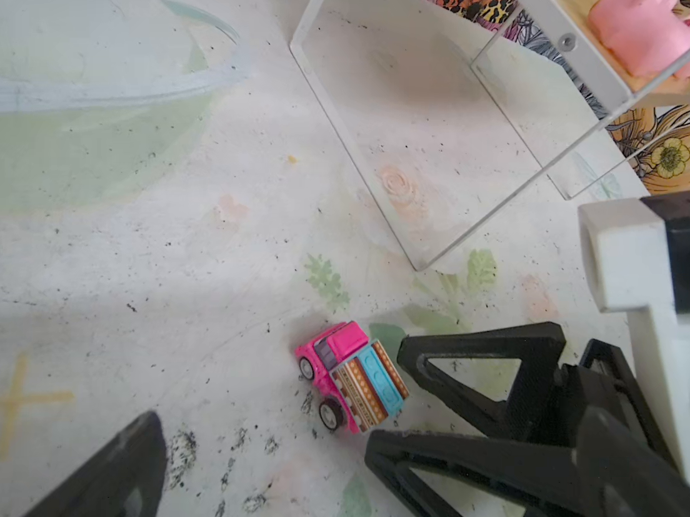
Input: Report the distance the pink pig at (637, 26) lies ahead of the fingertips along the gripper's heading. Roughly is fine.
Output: Approx. 15 centimeters.
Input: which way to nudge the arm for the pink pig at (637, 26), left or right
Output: Right.
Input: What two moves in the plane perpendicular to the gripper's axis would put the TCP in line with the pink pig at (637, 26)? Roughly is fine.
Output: 13 centimeters right / 7 centimeters up.
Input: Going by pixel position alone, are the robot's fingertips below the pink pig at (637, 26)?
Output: Yes.
